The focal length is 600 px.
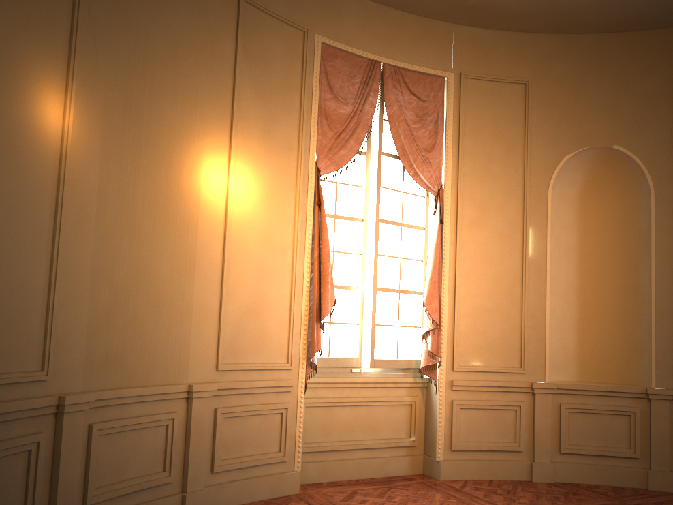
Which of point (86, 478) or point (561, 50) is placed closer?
point (86, 478)

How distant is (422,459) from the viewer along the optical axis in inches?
216

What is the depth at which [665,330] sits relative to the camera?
5.30 metres

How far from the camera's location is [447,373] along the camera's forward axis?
5.41m

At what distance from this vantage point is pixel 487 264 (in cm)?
560

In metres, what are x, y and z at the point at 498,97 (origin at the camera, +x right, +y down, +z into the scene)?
(1.56, -1.49, 5.82)

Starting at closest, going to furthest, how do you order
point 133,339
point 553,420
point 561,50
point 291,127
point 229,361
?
point 133,339 → point 229,361 → point 291,127 → point 553,420 → point 561,50

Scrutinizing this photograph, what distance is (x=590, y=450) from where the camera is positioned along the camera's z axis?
5.31 meters

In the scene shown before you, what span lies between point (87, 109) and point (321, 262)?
2115mm

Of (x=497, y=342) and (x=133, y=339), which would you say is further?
(x=497, y=342)

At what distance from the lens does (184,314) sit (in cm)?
410

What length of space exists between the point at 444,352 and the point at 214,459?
89.2 inches

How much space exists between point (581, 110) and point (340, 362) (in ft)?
10.9

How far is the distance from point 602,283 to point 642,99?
178cm

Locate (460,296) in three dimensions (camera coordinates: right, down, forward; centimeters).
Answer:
(115, 41, 552)

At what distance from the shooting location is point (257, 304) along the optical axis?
15.1 ft

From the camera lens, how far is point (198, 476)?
406 centimetres

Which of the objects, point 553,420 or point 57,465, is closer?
point 57,465

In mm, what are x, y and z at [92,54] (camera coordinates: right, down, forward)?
(-1357, -1104, 3504)

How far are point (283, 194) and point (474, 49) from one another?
2503 mm

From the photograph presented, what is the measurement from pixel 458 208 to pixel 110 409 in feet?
11.3

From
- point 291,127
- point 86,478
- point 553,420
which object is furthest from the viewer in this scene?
point 553,420

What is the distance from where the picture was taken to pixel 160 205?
156 inches
